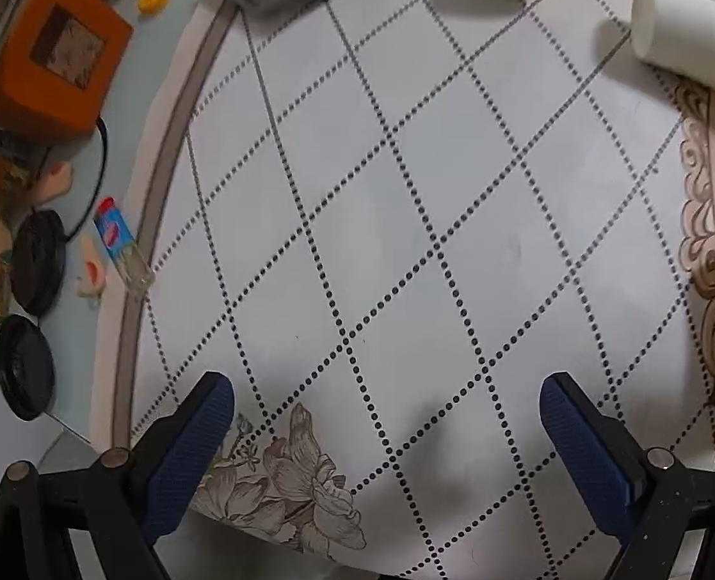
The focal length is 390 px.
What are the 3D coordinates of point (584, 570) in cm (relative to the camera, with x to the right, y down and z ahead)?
(12.6, 16.7, 15.5)

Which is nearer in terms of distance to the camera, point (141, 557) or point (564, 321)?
point (141, 557)

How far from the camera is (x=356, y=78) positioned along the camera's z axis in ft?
0.666

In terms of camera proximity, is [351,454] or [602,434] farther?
[351,454]

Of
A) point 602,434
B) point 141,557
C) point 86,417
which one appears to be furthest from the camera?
point 86,417

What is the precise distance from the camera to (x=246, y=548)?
0.408m

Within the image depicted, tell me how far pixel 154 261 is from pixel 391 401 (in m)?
0.166

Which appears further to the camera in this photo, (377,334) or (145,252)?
(145,252)

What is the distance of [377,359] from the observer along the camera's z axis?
0.625 feet

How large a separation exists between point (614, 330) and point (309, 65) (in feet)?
0.747

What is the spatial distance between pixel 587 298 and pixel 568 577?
0.164m

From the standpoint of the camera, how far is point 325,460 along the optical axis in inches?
7.61

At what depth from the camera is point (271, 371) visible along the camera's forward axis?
203 mm

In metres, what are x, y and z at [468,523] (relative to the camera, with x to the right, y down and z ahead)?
(0.055, 0.124, 0.174)

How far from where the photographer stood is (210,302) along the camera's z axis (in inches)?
8.43

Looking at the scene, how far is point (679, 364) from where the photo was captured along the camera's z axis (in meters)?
0.154

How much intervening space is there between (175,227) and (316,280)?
10.1cm

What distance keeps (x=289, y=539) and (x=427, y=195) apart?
0.208 m

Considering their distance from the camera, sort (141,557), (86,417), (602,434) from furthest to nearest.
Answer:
(86,417)
(602,434)
(141,557)

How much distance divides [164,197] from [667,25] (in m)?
0.315

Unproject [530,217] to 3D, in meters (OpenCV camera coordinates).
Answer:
(0.085, -0.035, 0.178)

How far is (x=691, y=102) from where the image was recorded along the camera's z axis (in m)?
0.155

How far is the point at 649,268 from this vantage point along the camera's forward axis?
0.161 meters
